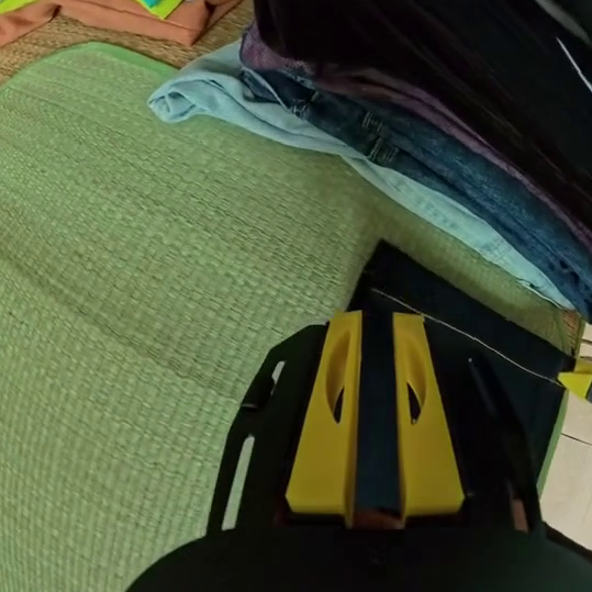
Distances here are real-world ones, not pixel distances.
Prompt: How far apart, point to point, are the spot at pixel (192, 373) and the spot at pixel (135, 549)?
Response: 196 mm

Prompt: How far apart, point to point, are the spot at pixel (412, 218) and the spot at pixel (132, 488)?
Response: 393 mm

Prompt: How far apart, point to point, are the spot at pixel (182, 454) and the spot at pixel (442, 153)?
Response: 341 mm

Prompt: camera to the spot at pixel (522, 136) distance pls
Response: 170 mm

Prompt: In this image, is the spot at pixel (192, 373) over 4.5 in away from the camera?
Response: yes

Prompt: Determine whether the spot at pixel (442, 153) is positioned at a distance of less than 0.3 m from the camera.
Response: yes

